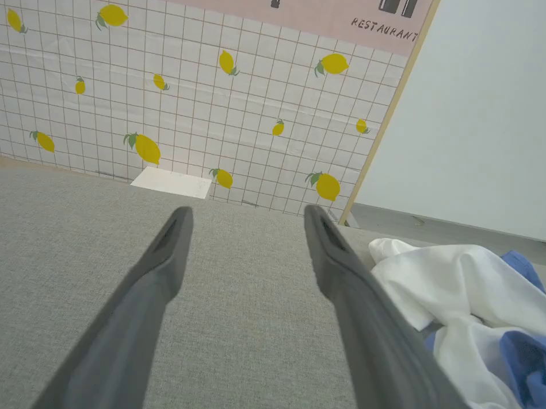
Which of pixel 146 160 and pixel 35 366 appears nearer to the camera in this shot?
pixel 35 366

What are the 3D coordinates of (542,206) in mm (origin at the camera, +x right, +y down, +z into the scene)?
(1107, 8, 1241)

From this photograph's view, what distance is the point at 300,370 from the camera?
0.717ft

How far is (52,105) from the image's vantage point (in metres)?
0.758

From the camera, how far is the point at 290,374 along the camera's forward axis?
0.213 metres

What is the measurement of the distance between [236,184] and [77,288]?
719 mm

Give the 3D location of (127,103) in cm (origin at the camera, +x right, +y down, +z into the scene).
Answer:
(-42.8, -30.2, 77.0)

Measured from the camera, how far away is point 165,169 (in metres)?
0.886

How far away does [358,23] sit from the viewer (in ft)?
2.342

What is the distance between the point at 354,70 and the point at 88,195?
2.356 ft

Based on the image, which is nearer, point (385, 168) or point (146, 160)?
point (146, 160)

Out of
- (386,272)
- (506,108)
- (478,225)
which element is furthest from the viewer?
(478,225)

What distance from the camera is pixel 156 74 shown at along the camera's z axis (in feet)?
2.413

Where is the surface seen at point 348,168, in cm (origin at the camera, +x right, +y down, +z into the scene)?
(23.4, -11.5, 91.0)

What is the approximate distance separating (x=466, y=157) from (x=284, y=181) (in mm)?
714

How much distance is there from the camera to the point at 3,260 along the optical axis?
0.223m

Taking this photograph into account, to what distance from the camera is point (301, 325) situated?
0.252 m

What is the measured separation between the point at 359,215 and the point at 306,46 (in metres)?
0.726

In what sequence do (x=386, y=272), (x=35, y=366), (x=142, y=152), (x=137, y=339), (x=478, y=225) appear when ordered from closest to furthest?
1. (x=137, y=339)
2. (x=35, y=366)
3. (x=386, y=272)
4. (x=142, y=152)
5. (x=478, y=225)

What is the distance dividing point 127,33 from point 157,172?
1.310ft

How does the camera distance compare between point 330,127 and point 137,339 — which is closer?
point 137,339

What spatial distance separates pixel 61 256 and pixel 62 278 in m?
0.030

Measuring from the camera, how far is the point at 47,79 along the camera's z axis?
28.32 inches
